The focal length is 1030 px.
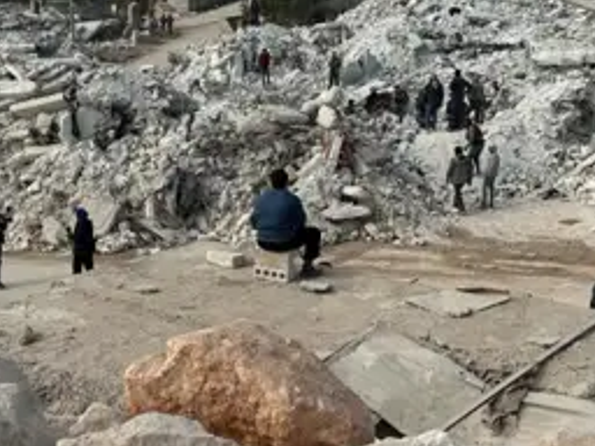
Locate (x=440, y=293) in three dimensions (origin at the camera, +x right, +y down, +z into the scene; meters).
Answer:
(1.14, 0.56, 8.31)

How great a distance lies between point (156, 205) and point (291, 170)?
2.33 meters

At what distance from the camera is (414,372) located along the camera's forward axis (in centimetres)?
619

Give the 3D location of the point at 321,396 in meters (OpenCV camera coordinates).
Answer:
(0.10, 0.72, 4.34)

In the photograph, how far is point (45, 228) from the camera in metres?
16.7

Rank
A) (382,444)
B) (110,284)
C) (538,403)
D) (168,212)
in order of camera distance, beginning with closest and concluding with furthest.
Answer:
1. (382,444)
2. (538,403)
3. (110,284)
4. (168,212)

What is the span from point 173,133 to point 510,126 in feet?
20.9

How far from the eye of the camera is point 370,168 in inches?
679

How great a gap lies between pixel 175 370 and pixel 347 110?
51.7 ft

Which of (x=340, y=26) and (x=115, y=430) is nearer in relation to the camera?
(x=115, y=430)

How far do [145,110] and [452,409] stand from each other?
14.3 meters

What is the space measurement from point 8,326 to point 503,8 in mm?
23518

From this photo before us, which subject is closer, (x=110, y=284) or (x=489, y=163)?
(x=110, y=284)

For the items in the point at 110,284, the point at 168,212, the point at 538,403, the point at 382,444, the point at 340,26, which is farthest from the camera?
the point at 340,26

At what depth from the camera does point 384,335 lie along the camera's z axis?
6.59 meters

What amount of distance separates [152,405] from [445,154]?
14593mm

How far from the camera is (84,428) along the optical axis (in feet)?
14.7

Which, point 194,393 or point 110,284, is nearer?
point 194,393

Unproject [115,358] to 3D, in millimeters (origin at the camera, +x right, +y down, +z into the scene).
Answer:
(-1153, 855, 6496)

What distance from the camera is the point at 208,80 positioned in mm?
24464

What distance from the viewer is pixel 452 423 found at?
5257 millimetres

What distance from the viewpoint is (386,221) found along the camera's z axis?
52.2 feet

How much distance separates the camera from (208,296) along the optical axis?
8311mm
